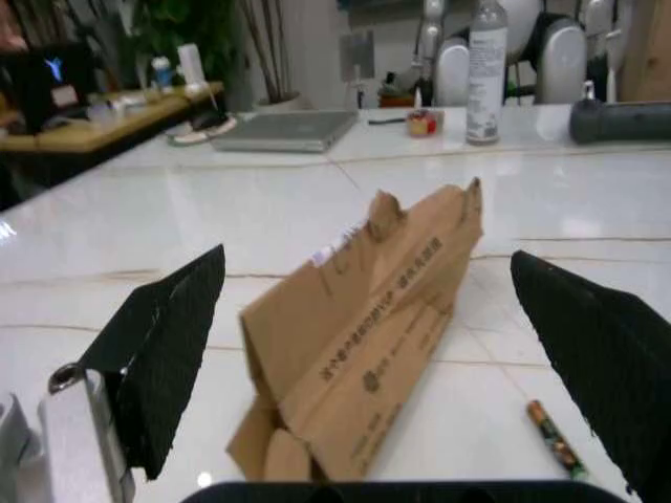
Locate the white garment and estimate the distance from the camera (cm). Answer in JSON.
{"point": null, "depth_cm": null}
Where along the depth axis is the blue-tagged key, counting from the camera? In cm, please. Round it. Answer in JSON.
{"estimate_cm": null}
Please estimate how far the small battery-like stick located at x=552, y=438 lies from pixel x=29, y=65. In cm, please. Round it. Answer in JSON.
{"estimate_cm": 200}
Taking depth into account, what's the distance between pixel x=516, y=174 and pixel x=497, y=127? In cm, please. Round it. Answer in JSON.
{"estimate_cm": 11}
